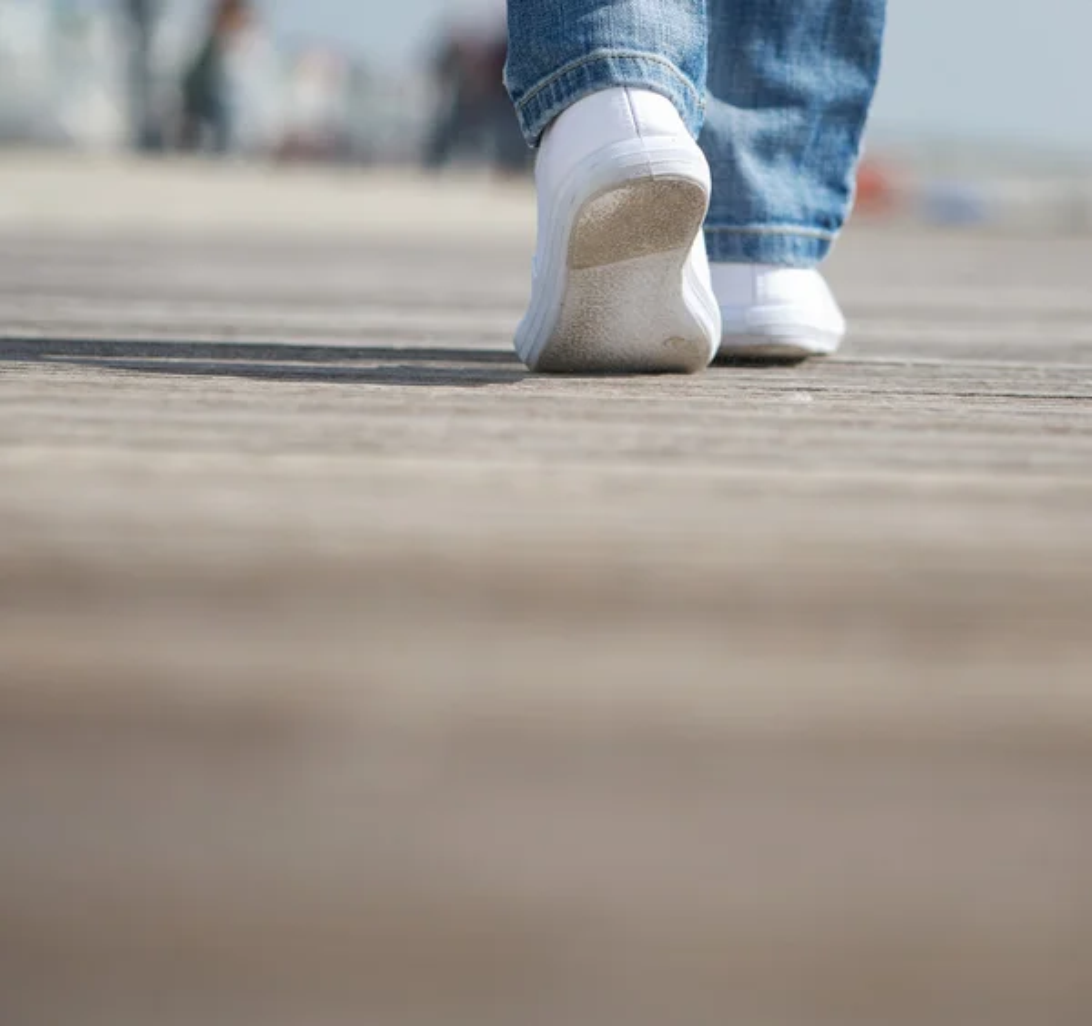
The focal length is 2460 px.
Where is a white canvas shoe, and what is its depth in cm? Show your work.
Location: (621, 244)
Edges: (617, 372), (625, 88)
Span in the image = sqrt((625 - 617)**2 + (372 - 88)**2) = 284 px
True span ~ 13.8 cm
Distance = focal length * true span / span in the image = 2460 * 13.8 / 284 = 119.5 cm
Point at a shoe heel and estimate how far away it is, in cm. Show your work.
Location: (637, 222)
Edges: (570, 246), (707, 197)
Span in the image = sqrt((707 - 570)**2 + (246 - 197)**2) = 145 px
True span ~ 7.0 cm
Distance = focal length * true span / span in the image = 2460 * 7.0 / 145 = 118.8 cm
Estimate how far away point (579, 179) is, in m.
1.165
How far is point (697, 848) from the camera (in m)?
0.703
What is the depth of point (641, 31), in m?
1.194
